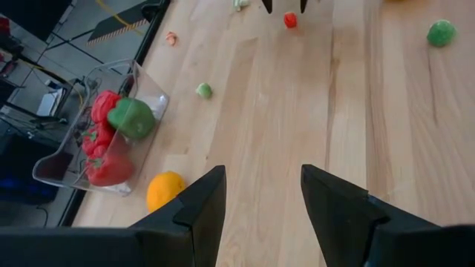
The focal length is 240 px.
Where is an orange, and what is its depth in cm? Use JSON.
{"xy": [167, 184], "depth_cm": 35.8}
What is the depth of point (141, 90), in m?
0.469
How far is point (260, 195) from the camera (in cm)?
33.1
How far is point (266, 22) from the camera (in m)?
0.491
